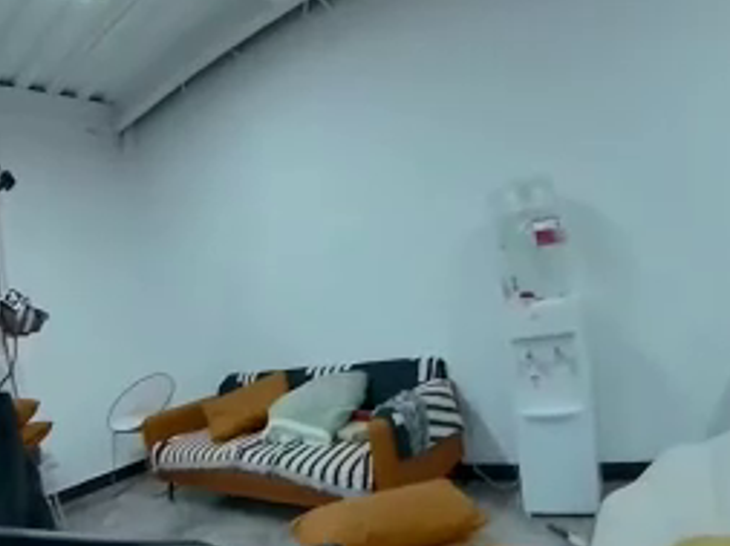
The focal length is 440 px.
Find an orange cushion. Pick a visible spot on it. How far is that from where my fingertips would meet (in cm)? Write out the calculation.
Where the fingertips would meet: pixel (380, 543), depth ≈ 10.7 cm
Orange cushion: pixel (232, 417), depth ≈ 215.4 cm
Ahead = object depth - fingertip depth = 215.4 - 10.7 = 204.7 cm
Right of the fingertips ≈ -89.7 cm
Down from the fingertips ≈ 35.8 cm
Total distance = √(ahead² + right² + down²) = √(204.7² + (-89.7)² + 35.8²) = 226.3 cm
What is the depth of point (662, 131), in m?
1.471
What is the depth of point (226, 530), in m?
1.901
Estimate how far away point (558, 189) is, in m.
1.700
